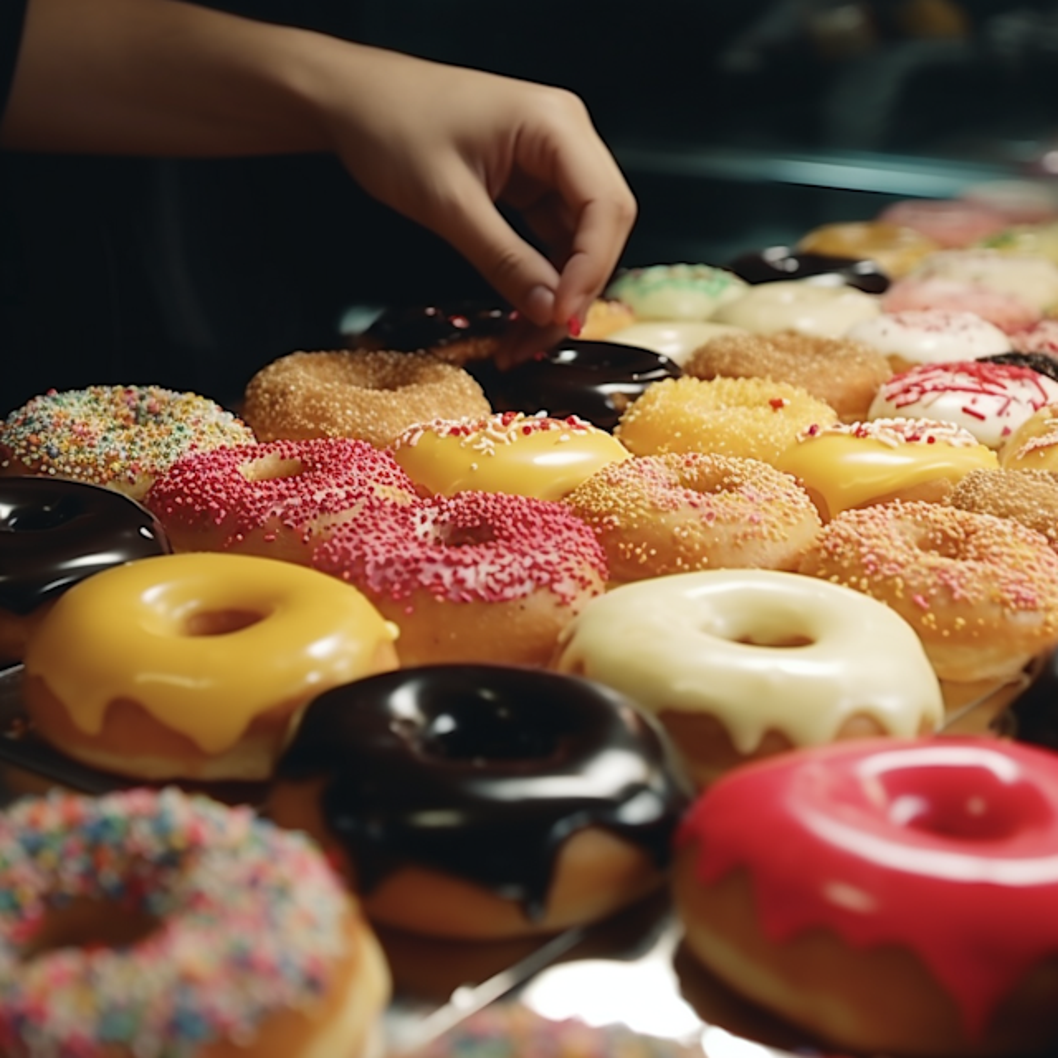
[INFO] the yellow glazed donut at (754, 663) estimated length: 3.9 in
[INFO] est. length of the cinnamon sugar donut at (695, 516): 3.1 in
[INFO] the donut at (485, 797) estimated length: 3.6 in
